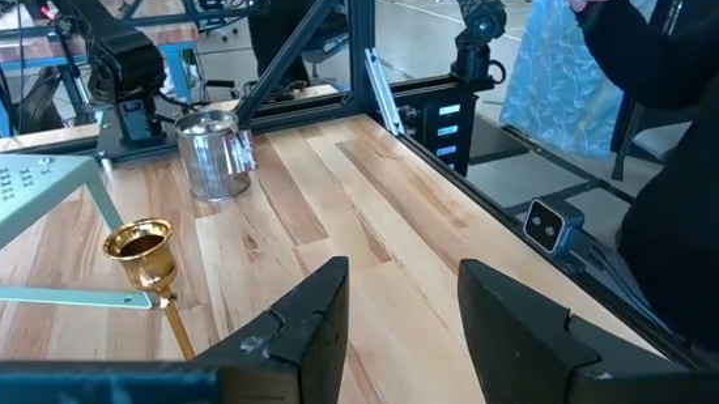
Point (447, 347) to point (520, 160), how far in mm? A rough figure will do.
Answer: 2320mm
What's the additional depth of point (212, 207) compared with point (447, 347) in mm? A rough figure will do.
Answer: 182mm
how far is point (375, 297) from point (212, 207) in real life
(in mm) A rough figure will do.
Answer: 250mm
Which one is farther, camera-wise: point (520, 160) or point (375, 297)?
Answer: point (520, 160)
I'm wondering how far point (354, 80) is from point (334, 378). (in mm) A rough figure will do.
Answer: 689mm
In this picture, how far from the camera is point (164, 378) in mm? A rough figure will do.
Answer: 36mm
Which is farther away in this picture, point (334, 378) or point (354, 80)?
Answer: point (354, 80)
